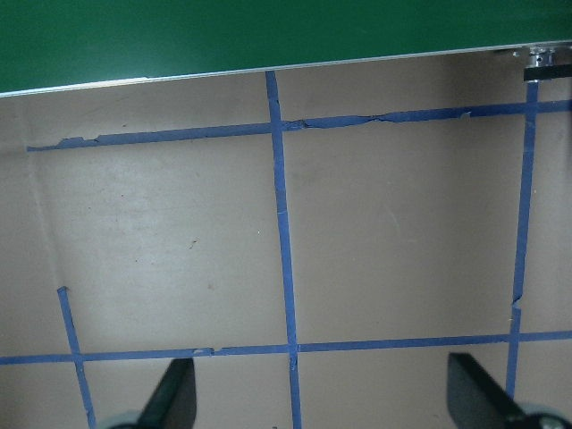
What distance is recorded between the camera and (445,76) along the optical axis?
382mm

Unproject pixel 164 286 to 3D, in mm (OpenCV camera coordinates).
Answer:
(-133, 78, 451)

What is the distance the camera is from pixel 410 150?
0.40m

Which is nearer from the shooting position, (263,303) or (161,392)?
(161,392)

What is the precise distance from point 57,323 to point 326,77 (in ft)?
1.30

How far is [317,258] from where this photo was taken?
43.5 cm

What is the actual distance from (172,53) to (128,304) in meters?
0.28

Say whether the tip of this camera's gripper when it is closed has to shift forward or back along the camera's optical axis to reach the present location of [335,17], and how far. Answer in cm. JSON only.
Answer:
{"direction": "forward", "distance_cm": 14.6}

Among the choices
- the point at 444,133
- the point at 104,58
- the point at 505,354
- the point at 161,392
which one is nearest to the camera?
the point at 161,392

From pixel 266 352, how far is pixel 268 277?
0.300 ft

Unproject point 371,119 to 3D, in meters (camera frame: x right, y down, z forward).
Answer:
(0.079, -0.091, 0.395)

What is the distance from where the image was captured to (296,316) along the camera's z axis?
0.45 metres

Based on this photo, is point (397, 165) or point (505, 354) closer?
point (397, 165)

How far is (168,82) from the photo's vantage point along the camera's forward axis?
39.5cm

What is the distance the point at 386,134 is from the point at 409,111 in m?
0.03

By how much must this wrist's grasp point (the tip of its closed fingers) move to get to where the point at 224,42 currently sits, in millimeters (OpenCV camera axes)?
(-59, -188, 154)

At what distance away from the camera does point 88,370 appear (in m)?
0.48

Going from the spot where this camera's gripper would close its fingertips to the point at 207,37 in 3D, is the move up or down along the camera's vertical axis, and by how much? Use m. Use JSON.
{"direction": "up", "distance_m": 0.191}

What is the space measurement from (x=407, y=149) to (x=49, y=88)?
1.030 ft

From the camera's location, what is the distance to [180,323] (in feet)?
1.52

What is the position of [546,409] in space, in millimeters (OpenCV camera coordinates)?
(297, 224, 473)

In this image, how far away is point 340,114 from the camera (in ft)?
1.30

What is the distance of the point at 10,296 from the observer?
46.1 centimetres

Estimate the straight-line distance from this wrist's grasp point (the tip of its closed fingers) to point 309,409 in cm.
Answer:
36.7

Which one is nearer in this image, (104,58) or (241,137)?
(104,58)

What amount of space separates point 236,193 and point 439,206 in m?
0.20

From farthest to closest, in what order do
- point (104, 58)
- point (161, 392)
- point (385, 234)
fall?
point (385, 234), point (104, 58), point (161, 392)
